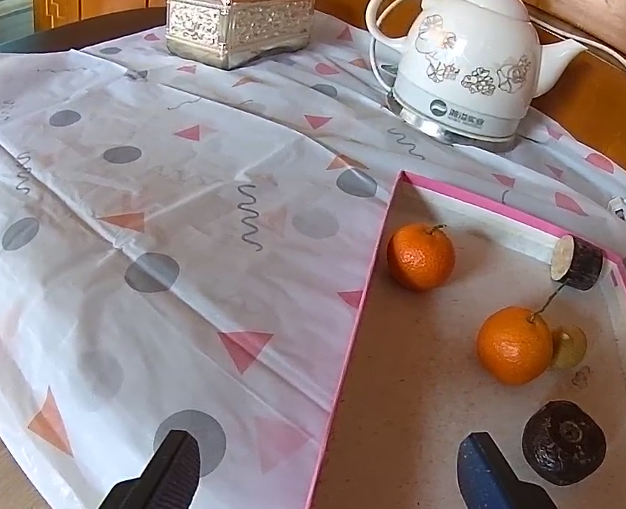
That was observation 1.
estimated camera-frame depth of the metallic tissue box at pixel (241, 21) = 18.5 inches
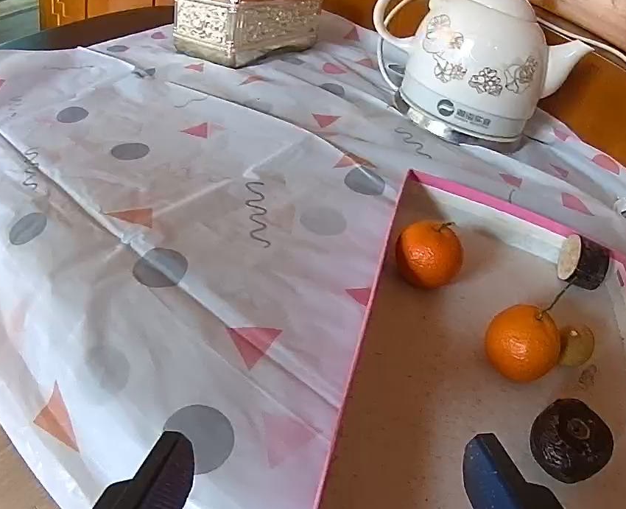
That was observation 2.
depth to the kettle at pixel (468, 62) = 15.4 inches
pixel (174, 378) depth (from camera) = 7.4 inches
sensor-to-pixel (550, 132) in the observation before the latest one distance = 19.1 inches
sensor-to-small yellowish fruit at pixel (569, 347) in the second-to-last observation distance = 8.6 inches
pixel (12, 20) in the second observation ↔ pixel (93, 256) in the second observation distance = 156.2 inches
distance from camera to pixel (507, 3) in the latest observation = 14.7 inches
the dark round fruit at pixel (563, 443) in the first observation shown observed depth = 6.6 inches
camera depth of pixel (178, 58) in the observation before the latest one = 19.9 inches
